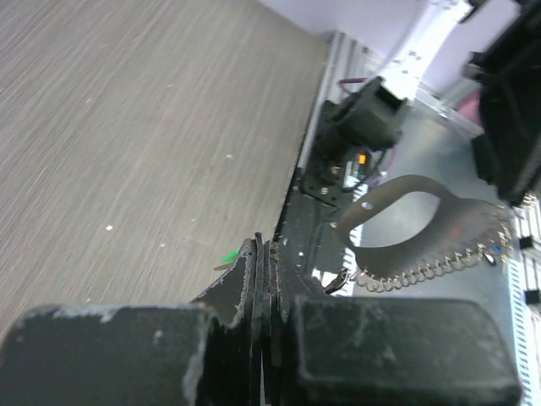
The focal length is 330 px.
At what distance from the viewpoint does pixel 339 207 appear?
517mm

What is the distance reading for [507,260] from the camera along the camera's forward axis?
2.098 feet

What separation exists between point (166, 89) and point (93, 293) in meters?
0.293

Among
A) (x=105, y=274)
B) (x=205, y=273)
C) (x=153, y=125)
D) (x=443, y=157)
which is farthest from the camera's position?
(x=443, y=157)

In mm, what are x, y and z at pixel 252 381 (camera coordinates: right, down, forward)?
(-4, 36, 67)

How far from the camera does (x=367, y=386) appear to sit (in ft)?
0.095

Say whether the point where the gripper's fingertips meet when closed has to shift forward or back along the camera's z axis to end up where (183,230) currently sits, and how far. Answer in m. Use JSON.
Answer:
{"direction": "forward", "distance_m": 0.261}

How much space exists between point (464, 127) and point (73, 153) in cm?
77.7

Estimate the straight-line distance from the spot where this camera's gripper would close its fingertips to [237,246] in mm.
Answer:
288

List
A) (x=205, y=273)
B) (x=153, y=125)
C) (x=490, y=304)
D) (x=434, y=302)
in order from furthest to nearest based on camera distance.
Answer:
(x=490, y=304), (x=153, y=125), (x=205, y=273), (x=434, y=302)

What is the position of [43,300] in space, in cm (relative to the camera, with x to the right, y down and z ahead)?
(-22.8, 9.6, 32.8)

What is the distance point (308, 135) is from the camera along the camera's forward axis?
54.9 centimetres

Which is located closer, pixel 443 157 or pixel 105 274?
pixel 105 274

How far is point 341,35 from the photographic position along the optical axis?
69.5 cm

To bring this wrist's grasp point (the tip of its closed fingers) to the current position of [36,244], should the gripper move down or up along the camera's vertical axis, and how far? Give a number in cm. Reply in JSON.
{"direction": "down", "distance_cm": 2.3}

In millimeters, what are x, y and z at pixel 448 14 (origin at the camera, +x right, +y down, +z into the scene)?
(240, -258, 445)

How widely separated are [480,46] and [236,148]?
54.1 cm

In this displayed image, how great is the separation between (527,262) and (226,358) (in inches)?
32.35

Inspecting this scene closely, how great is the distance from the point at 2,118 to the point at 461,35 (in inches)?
29.90

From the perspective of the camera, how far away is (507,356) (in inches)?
1.22

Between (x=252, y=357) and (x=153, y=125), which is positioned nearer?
(x=252, y=357)

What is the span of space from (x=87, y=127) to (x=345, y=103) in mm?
336

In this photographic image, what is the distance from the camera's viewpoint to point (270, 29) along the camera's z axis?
61.6 centimetres

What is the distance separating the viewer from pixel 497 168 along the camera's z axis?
207 mm

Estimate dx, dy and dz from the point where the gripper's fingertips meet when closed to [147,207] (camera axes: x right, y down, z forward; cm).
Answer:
(-14.7, -1.5, 25.4)

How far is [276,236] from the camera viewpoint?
0.462 metres

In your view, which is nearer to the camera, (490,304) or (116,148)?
(116,148)
